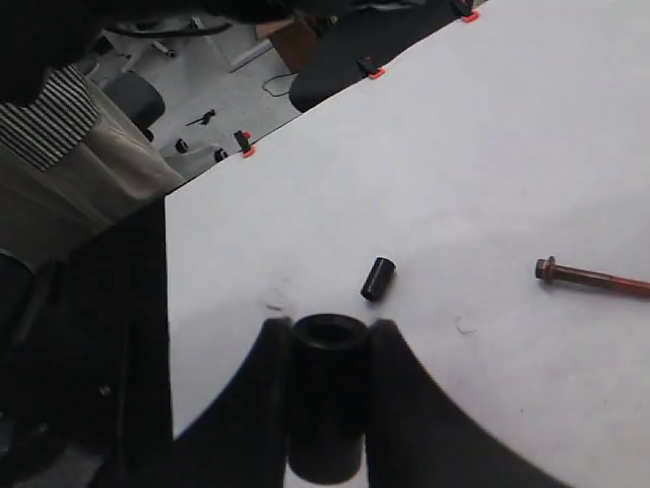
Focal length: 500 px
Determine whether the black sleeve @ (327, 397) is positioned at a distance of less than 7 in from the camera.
yes

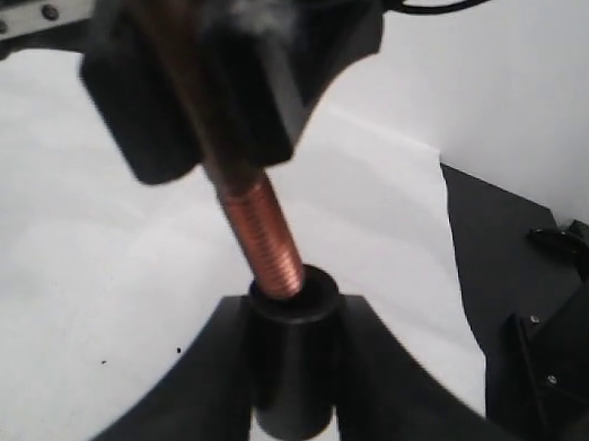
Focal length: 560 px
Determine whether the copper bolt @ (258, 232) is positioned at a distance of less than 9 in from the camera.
yes

